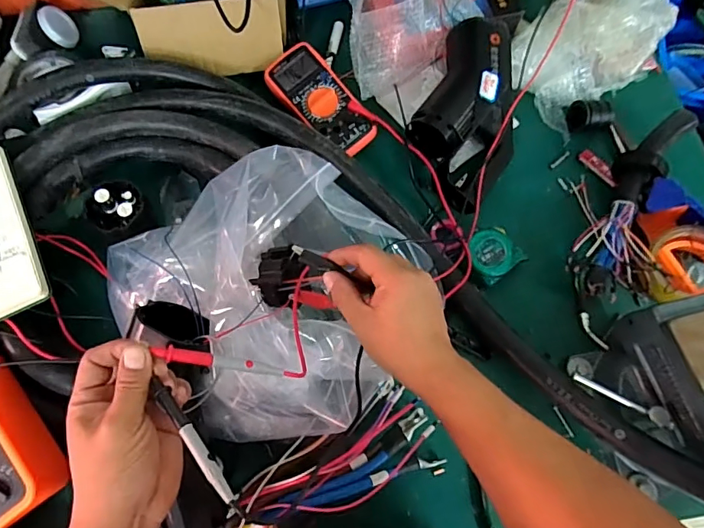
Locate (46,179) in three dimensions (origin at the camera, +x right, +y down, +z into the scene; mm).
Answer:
(-373, -103, 551)

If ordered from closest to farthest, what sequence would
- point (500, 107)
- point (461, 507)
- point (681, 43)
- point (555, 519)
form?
1. point (555, 519)
2. point (461, 507)
3. point (500, 107)
4. point (681, 43)

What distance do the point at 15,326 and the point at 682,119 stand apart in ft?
2.861

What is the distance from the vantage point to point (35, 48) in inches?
25.30

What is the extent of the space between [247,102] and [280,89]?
7.3 cm

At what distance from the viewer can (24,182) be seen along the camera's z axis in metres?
0.545

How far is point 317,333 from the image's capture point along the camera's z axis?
44.4cm

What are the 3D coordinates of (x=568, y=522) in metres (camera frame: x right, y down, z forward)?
(0.137, 0.165, 0.319)

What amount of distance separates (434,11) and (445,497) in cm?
61.5

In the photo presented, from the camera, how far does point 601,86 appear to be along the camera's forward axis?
2.365 ft

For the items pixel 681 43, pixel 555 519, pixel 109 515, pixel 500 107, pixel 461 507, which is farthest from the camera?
pixel 681 43

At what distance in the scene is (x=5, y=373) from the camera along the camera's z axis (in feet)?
1.549

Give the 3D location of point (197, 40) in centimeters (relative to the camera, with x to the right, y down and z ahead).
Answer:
(-21.5, -30.9, 64.3)

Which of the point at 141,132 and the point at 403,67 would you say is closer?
the point at 141,132

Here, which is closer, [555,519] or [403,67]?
[555,519]

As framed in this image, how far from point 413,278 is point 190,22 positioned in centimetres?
49.8

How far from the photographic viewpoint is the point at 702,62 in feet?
3.029

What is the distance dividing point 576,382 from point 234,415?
364 millimetres

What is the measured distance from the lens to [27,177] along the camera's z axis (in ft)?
1.792

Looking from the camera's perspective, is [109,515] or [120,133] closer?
[109,515]

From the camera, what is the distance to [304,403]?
0.453 meters

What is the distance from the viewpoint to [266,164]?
51.1cm

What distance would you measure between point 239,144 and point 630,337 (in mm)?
499
